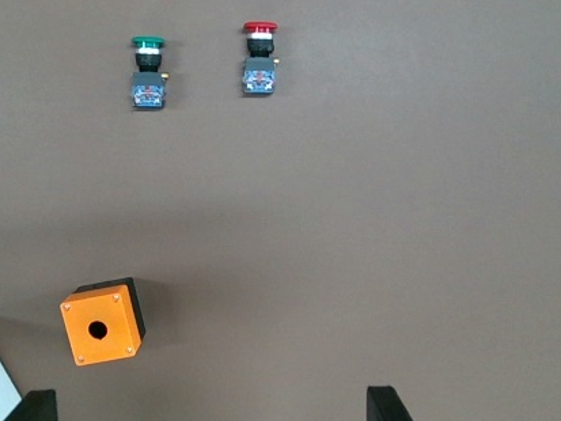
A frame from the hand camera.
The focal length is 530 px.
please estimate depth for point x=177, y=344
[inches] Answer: Depth: 26.1 inches.
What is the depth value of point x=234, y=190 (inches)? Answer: It's about 24.9 inches away.
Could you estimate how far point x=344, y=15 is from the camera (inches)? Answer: Around 23.7 inches.
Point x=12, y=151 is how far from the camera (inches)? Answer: It's 24.0 inches away.
